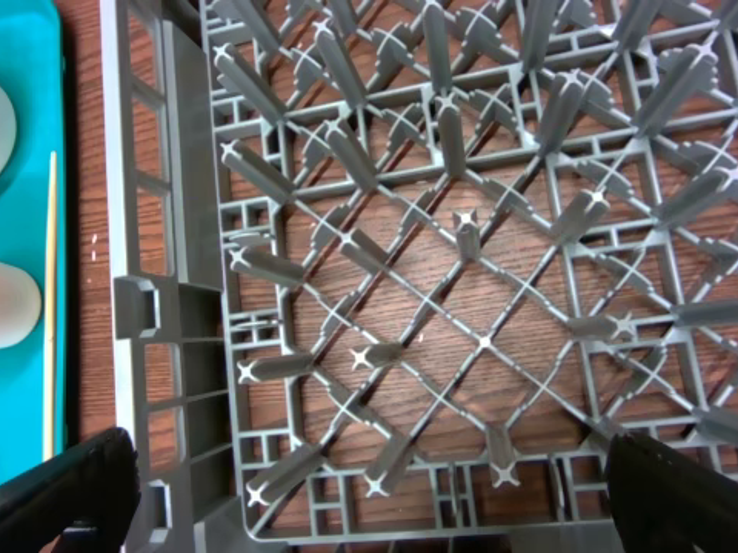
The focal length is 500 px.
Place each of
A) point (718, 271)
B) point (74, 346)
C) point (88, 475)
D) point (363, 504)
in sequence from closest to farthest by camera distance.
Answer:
point (88, 475) → point (718, 271) → point (363, 504) → point (74, 346)

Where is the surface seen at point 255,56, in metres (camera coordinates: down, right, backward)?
(-0.146, -0.075, -0.329)

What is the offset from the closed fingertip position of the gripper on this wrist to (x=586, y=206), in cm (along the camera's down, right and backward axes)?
(-6.5, 9.5, -12.3)

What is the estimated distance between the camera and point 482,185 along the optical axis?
295 mm

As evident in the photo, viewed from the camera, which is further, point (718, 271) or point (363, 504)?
point (363, 504)

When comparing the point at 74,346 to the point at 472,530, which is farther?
the point at 74,346

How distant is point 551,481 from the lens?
271 millimetres

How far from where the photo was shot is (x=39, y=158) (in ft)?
1.22

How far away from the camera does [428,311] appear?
0.975 feet

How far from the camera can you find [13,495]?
0.07 metres

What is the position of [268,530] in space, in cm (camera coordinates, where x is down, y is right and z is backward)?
(15.1, -6.0, -29.6)

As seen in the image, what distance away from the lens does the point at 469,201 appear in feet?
0.98

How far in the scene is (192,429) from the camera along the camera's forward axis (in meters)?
0.27

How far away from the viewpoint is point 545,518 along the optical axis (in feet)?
0.89

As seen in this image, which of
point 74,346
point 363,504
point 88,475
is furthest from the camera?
point 74,346

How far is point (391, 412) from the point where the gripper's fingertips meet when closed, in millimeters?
205

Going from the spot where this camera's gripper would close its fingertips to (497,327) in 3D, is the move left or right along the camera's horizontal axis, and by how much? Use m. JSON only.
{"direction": "right", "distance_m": 0.073}

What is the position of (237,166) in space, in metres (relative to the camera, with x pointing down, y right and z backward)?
(-0.055, -0.066, -0.250)

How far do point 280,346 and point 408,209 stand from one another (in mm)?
114

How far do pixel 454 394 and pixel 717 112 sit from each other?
0.701 ft

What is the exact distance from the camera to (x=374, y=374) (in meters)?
0.29

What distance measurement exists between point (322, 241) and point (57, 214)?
0.654 ft

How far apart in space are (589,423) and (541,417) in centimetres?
2.5

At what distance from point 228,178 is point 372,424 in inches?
7.18

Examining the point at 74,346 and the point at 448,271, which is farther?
the point at 74,346

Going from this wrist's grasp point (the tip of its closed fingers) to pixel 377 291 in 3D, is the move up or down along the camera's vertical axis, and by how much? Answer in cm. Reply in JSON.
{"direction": "up", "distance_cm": 2.6}

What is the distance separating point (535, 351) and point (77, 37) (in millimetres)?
403
